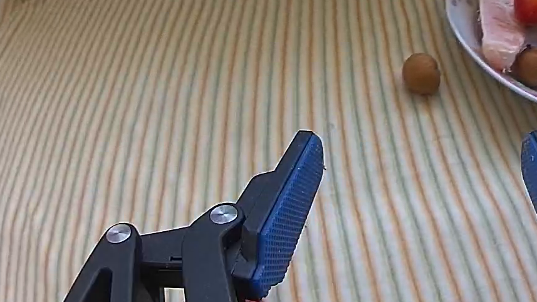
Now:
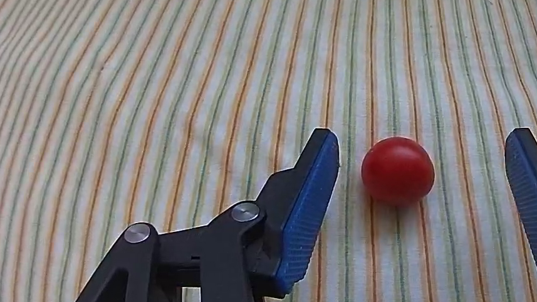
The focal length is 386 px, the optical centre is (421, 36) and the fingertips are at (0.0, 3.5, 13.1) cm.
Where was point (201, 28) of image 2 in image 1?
[94, 181]
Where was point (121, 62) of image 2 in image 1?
[45, 211]
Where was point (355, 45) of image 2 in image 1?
[208, 192]
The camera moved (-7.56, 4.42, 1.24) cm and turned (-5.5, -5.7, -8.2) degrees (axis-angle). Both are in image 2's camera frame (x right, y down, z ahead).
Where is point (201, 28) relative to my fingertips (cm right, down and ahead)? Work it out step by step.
In image 1: (94, 181)
Lens distortion: too large to triangulate
Depth by eye ≈ 16.0 cm
Right of the camera ≈ -10.3 cm
Down from the camera ≈ -0.4 cm
From the fingertips = (right, down, depth) - fingertips = (-10.3, -0.4, 16.0) - (0.0, 3.5, 13.1) = (-10.3, -3.9, 2.9) cm
Would closing now pinch that exact spot? no
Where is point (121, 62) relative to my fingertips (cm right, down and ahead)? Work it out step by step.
In image 1: (45, 211)
Lens distortion: too large to triangulate
Depth by eye ≈ 13.5 cm
Right of the camera ≈ -13.6 cm
Down from the camera ≈ 1.2 cm
From the fingertips = (right, down, depth) - fingertips = (-13.6, 1.2, 13.5) - (0.0, 3.5, 13.1) = (-13.6, -2.3, 0.4) cm
Would closing now pinch that exact spot? no
